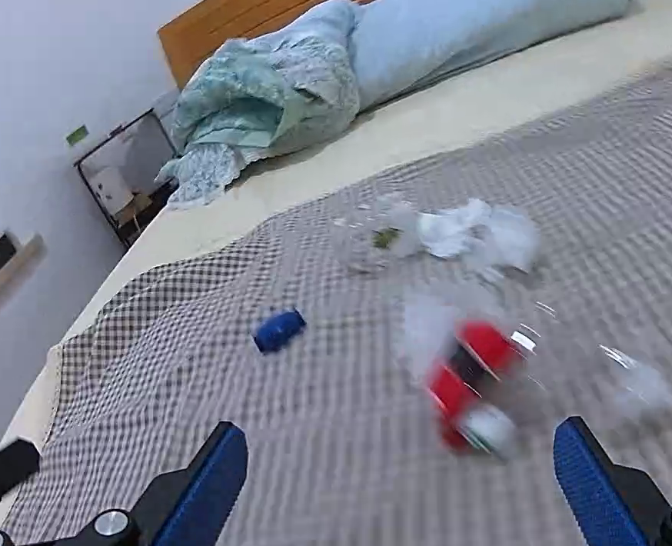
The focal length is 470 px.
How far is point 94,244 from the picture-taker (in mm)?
1776

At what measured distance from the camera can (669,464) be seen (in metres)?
0.180

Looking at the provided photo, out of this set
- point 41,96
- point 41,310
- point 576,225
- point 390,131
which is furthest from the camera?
point 41,96

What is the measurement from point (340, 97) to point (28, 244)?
1247 millimetres

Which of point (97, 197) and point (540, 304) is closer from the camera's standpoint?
point (540, 304)

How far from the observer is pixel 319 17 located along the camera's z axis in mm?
1070

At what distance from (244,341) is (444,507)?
0.958 ft

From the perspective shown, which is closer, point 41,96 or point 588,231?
point 588,231

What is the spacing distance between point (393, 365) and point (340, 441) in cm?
7.4

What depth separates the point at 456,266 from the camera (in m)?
0.425

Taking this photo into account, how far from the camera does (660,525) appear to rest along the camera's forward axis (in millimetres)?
62

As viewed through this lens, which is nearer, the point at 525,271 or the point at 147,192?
the point at 525,271

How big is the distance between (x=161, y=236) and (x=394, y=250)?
76.8 cm

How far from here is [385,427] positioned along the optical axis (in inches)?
11.74

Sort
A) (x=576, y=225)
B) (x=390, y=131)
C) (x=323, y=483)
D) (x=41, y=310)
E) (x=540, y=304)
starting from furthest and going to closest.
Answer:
(x=41, y=310) → (x=390, y=131) → (x=576, y=225) → (x=540, y=304) → (x=323, y=483)

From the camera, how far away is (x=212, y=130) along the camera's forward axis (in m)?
1.076

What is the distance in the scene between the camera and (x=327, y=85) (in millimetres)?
983

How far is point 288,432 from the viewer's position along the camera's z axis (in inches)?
13.09

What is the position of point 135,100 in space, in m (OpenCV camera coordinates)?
(-0.881, -0.742, 1.821)

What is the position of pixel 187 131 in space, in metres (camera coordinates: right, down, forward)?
(-0.383, -0.358, 1.130)

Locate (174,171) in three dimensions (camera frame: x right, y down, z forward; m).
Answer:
(-0.448, -0.277, 1.227)

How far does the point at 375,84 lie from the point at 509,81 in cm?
35.5

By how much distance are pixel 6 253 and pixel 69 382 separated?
113.2cm
